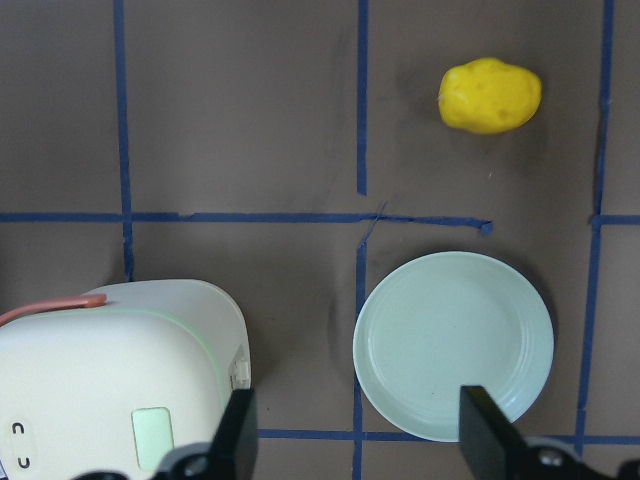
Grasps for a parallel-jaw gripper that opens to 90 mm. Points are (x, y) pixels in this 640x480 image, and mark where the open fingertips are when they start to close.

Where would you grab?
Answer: [[469, 143], [500, 54]]

